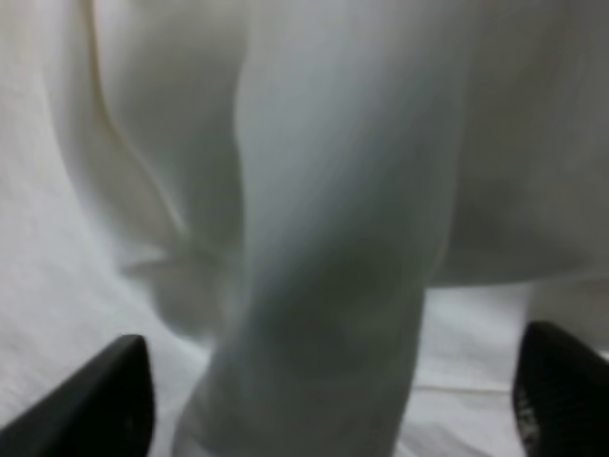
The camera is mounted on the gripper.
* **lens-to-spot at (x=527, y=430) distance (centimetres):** 11.8
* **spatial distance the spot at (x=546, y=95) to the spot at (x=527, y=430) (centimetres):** 6.6
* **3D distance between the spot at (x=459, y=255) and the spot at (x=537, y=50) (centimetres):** 4.3
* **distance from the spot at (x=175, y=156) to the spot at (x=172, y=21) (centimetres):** 2.7
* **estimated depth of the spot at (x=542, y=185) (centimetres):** 10.8
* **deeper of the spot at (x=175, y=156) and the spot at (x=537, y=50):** spot at (x=175, y=156)
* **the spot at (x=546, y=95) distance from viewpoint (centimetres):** 10.1
